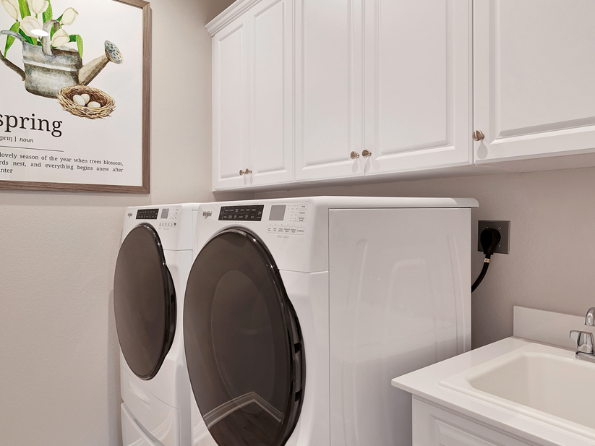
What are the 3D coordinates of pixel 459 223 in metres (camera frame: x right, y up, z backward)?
(0.54, 0.00, -1.41)

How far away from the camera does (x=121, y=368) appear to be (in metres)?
2.05

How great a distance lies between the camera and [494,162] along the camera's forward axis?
3.91 feet

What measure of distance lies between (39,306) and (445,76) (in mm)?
1993

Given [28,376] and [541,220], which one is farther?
[28,376]

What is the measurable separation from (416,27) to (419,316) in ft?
2.93

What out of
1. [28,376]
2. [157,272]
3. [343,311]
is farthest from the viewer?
[28,376]

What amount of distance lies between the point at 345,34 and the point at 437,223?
80 cm

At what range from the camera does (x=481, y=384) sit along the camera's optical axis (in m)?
1.14

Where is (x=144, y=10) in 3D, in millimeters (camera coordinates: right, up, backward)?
(-803, 1115, -2289)

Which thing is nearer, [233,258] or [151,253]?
[233,258]

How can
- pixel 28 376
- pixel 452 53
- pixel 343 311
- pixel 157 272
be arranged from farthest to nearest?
pixel 28 376, pixel 157 272, pixel 452 53, pixel 343 311

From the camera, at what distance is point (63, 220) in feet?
6.82

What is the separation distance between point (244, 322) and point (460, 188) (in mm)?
1014

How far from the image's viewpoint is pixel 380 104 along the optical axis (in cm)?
148

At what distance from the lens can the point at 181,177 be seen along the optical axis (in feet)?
7.97

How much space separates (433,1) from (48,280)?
199 centimetres

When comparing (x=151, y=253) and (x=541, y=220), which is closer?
(x=541, y=220)

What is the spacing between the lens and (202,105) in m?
2.52

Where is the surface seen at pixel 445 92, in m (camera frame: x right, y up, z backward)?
(0.44, 0.38, -1.28)

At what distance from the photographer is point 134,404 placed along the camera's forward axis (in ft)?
6.21

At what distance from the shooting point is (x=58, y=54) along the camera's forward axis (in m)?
2.05

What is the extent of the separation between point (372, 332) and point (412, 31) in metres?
0.94
